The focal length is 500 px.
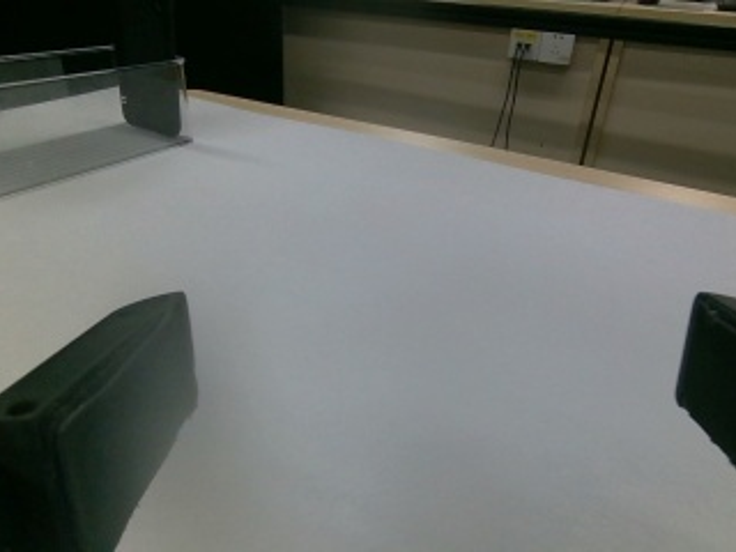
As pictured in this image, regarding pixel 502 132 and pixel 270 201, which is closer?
pixel 270 201

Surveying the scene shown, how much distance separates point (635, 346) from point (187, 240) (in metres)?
0.26

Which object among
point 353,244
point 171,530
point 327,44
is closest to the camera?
point 171,530

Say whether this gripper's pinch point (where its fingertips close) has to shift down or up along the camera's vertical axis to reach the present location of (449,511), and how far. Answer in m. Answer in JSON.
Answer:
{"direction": "down", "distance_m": 0.072}

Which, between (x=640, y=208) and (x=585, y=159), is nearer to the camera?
(x=640, y=208)

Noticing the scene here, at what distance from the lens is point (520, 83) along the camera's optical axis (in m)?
1.44

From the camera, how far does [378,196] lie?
0.37m

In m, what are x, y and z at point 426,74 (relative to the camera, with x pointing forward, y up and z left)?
(1.564, 0.634, -0.186)

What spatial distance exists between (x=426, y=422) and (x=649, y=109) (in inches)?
56.89

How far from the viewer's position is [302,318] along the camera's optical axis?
251 millimetres

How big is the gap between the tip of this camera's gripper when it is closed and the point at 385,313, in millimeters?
142

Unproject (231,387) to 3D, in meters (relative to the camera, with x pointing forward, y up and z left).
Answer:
(0.211, -0.046, 0.057)

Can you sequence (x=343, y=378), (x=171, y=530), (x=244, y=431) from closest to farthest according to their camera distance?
(x=171, y=530) < (x=244, y=431) < (x=343, y=378)

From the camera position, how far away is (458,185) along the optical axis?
0.39 m

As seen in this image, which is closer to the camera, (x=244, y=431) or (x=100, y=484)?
(x=100, y=484)

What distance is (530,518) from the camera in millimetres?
163

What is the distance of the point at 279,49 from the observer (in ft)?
4.93

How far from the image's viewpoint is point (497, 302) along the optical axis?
0.861ft

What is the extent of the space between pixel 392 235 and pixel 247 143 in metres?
0.22

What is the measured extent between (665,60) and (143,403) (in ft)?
5.05

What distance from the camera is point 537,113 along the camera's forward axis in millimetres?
1457

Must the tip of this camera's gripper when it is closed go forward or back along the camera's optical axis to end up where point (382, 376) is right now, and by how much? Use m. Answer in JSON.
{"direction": "forward", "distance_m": 0.105}

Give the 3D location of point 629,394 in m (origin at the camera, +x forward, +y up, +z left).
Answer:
(0.207, -0.050, -0.111)

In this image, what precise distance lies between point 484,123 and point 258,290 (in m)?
1.43

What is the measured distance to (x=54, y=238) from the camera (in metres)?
0.32

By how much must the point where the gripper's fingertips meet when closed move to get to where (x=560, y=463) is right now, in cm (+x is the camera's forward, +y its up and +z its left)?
(6.8, -6.2, -5.7)

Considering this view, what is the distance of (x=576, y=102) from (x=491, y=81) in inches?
10.01
